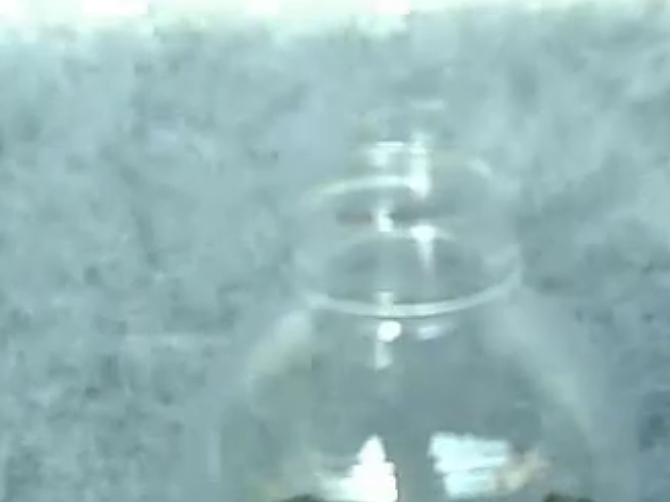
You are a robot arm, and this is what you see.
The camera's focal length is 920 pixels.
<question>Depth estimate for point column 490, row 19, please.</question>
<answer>11.2 centimetres</answer>
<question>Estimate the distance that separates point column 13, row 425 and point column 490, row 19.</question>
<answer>8.8 centimetres</answer>
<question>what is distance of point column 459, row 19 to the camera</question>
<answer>11.2 centimetres</answer>
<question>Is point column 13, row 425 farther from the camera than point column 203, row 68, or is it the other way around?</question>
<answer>Point column 13, row 425</answer>
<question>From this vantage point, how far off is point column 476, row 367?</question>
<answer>11.6 centimetres</answer>
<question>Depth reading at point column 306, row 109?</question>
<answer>11.9 centimetres</answer>
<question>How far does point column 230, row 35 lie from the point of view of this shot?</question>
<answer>11.8 centimetres</answer>
